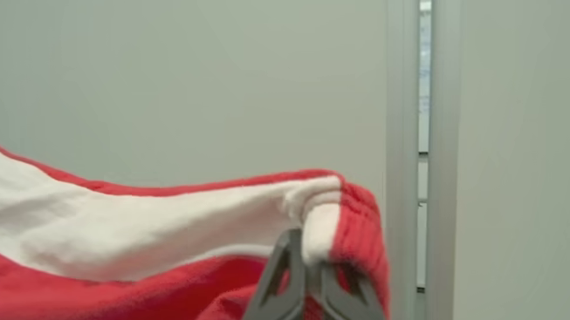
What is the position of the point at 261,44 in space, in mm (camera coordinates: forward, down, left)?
(499, -129, 26)

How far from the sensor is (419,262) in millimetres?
445

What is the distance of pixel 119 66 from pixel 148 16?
0.076 m

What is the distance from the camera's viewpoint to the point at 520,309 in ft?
1.321

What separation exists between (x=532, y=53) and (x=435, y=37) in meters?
0.089

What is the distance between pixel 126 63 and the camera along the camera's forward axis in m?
0.569

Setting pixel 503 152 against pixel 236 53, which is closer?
pixel 503 152

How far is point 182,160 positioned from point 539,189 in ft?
1.303

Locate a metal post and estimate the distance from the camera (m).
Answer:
[445, 156], 0.427 m

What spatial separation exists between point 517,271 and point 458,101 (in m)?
0.176

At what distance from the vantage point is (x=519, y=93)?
402mm

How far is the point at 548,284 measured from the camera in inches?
15.45

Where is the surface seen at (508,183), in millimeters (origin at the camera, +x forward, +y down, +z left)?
(406, 23, -215)

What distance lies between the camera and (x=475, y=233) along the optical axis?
41.8cm

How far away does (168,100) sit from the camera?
0.547 meters

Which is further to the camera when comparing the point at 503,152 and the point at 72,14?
the point at 72,14

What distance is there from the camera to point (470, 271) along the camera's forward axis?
0.421 meters

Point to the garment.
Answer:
(29, 312)

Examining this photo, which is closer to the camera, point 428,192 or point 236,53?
point 428,192
